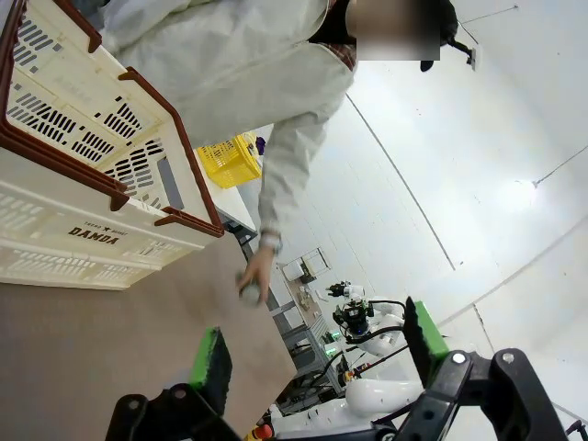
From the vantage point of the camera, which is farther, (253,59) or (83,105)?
(253,59)

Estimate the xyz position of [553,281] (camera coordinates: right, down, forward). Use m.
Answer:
(3.065, 0.664, 3.066)

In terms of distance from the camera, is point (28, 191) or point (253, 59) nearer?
point (28, 191)

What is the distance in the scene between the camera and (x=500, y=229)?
334.9 cm

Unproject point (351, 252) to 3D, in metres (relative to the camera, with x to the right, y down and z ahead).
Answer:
(0.667, 0.313, 3.865)

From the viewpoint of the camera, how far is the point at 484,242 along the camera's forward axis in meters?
3.39

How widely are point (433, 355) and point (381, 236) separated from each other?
3.81 metres

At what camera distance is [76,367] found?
0.32m

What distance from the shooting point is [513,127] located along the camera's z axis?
338.4cm

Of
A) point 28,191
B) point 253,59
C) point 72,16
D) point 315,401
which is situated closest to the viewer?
point 28,191

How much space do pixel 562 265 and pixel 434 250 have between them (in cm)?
170.4

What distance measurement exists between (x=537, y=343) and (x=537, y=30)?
13.763ft

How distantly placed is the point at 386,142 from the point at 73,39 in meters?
3.90

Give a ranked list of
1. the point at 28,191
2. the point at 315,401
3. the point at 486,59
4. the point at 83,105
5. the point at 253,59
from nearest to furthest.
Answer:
1. the point at 28,191
2. the point at 83,105
3. the point at 253,59
4. the point at 315,401
5. the point at 486,59

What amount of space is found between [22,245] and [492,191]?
4.11m

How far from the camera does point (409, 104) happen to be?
3.82 metres

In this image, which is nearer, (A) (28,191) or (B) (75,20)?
(A) (28,191)

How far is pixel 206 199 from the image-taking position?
0.49m

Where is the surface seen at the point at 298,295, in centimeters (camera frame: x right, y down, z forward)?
(2.9, 55.5, 261.1)

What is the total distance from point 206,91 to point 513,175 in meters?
3.83

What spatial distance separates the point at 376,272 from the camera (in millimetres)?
3750

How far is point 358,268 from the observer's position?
12.517ft

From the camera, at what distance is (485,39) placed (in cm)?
355.7
